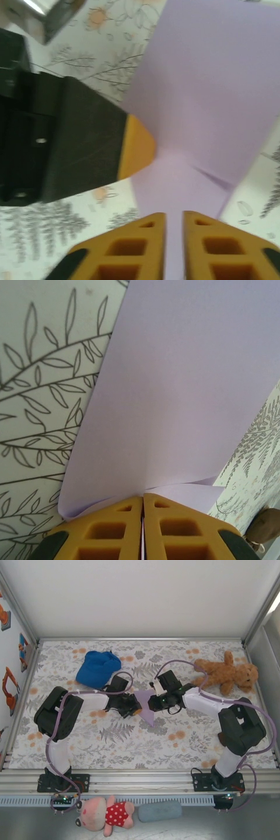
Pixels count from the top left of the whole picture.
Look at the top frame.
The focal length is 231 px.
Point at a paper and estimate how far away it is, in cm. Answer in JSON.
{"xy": [219, 98], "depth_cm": 14.2}
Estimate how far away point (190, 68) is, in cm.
14.9
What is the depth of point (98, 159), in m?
0.114
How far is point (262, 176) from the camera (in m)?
0.133
